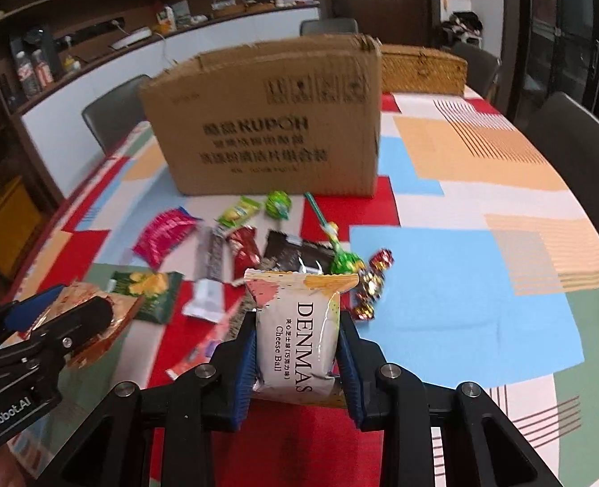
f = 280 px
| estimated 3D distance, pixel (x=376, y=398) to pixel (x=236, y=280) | 7 in |
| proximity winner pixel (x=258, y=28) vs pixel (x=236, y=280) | pixel (x=236, y=280) |
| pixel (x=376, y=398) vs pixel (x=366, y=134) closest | pixel (x=376, y=398) |
